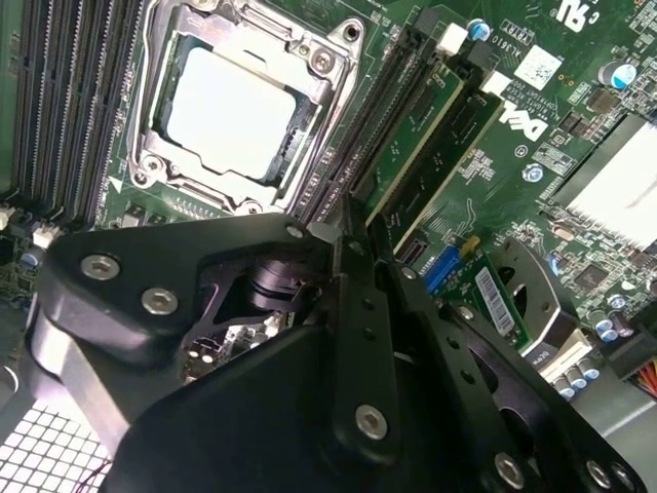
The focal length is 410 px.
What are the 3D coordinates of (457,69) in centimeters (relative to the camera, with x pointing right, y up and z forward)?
(4.5, 6.0, 13.9)

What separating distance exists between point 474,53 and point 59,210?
7.39 inches

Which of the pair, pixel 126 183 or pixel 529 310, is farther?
pixel 126 183

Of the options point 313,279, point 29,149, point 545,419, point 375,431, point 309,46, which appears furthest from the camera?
point 29,149

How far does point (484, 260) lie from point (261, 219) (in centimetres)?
9.9

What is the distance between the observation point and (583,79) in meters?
0.150

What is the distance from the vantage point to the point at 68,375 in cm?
7.0

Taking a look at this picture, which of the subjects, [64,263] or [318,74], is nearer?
[64,263]

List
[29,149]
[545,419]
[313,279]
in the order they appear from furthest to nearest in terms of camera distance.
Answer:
[29,149] > [313,279] > [545,419]

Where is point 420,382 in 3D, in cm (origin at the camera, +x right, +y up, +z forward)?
(2.0, -3.0, 8.7)

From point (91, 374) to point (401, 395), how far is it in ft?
0.184

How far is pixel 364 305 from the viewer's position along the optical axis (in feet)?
0.311

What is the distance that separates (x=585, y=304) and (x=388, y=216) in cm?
11.9

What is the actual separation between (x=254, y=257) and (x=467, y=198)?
114 mm

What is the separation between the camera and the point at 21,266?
214mm

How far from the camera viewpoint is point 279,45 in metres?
0.145

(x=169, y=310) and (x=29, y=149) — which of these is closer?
(x=169, y=310)

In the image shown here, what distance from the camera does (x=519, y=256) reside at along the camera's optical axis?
152 mm

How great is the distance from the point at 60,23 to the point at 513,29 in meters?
0.164

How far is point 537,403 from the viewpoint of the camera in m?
0.094

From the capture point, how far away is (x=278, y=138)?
0.531 ft

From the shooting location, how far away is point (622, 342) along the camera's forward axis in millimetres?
204

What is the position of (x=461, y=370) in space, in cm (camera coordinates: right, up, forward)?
(2.8, -2.6, 8.5)
